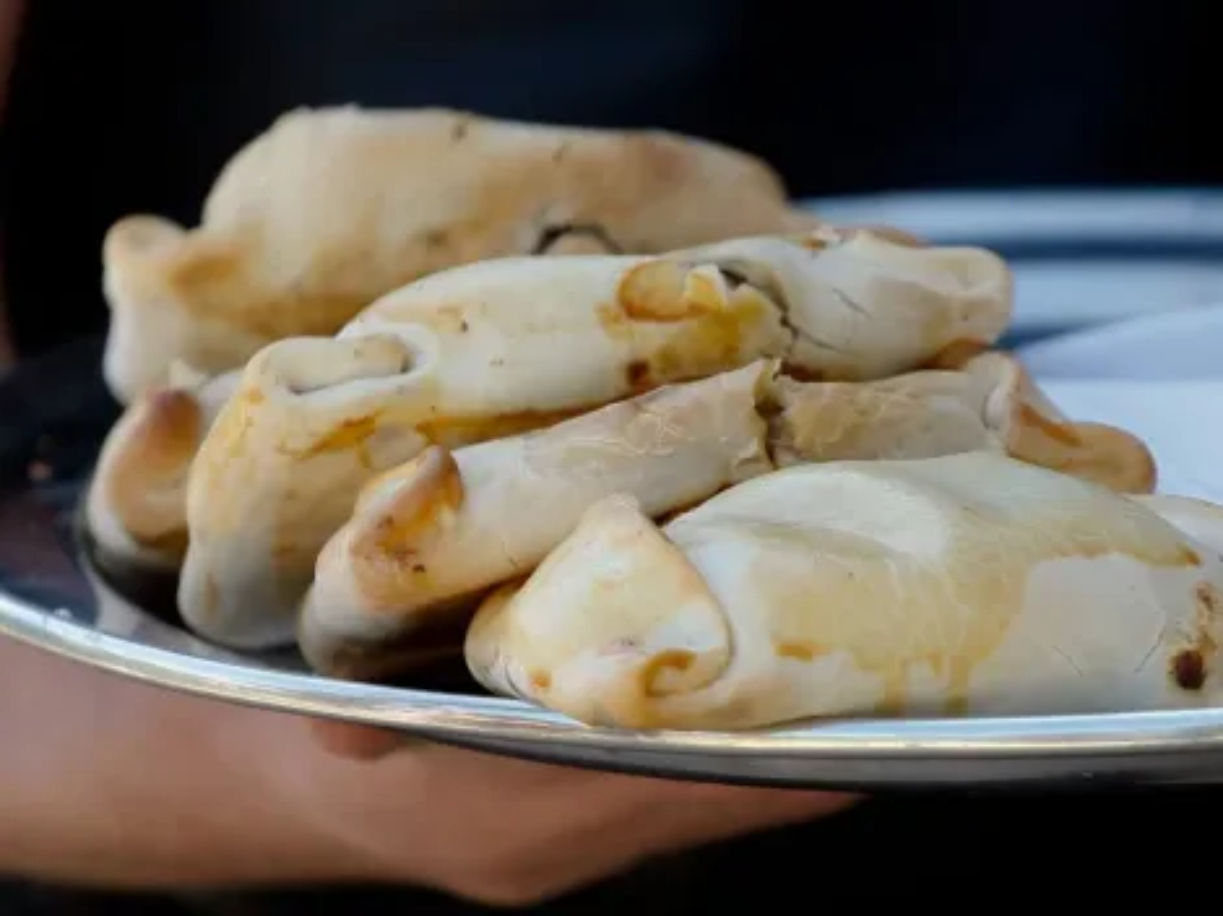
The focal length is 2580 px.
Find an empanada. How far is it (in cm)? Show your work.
Pixel: (651, 464)
Endpoints: (316, 573), (1135, 441)
Apparent size = sqrt((1135 - 316)**2 + (573 - 441)**2) = 830 px
Physical size ~ 13.0 cm
Depth = focal length * physical size / apparent size = 2580 * 13.0 / 830 = 40.4 cm
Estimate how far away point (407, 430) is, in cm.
41.9
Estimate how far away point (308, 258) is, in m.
0.48
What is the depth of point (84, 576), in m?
0.47
